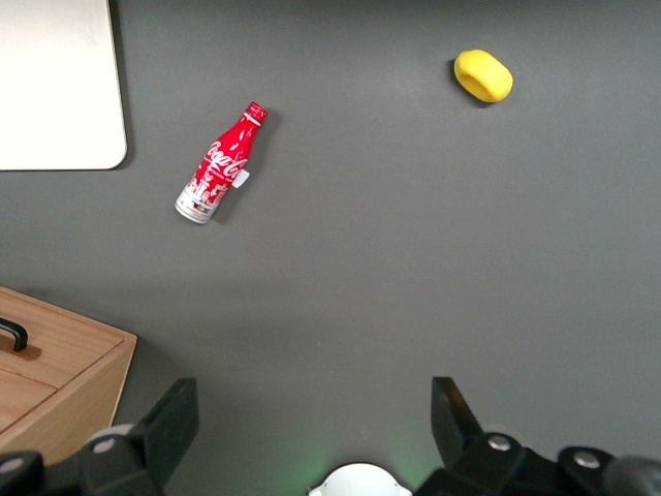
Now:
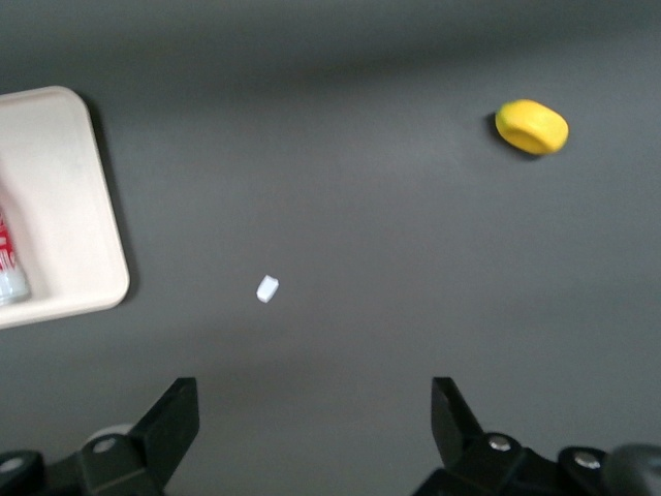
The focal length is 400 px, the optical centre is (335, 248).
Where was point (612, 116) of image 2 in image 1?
[561, 81]
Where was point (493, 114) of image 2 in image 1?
[452, 59]
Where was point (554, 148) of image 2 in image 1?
[500, 97]
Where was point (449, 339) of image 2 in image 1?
[384, 249]
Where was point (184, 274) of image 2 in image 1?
[172, 153]
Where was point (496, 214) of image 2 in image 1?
[442, 149]
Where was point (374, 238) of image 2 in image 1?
[335, 151]
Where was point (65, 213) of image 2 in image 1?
[78, 82]
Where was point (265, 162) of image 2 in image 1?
[254, 68]
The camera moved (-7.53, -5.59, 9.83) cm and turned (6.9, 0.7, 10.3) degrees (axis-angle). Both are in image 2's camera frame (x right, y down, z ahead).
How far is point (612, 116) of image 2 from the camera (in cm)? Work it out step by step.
In image 1: (561, 81)
Lens distortion: small
Corrected for the turn = (561, 81) rotated by (-6.9, -0.7, -10.3) degrees = (517, 101)
Parallax in x = 517 - 612 = -95 px
Pixels from centre = 517 - 335 = 182 px
Depth = (focal length * move right - pixels from centre * move ahead) / parallax = (400 * (-7.53) - 182 * 9.83) / (-95) = (-3012 - 1789.06) / (-95) = -4801.06 / (-95) = 50.5 cm
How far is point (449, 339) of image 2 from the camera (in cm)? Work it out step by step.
In image 1: (384, 249)
Lens distortion: small
Corrected for the turn = (384, 249) rotated by (-6.9, -0.7, -10.3) degrees = (383, 289)
Parallax in x = 383 - 449 = -66 px
Pixels from centre = 383 - 335 = 48 px
Depth = (focal length * move right - pixels from centre * move ahead) / parallax = (400 * (-7.53) - 48 * 9.83) / (-66) = (-3012 - 471.84) / (-66) = -3483.84 / (-66) = 52.8 cm
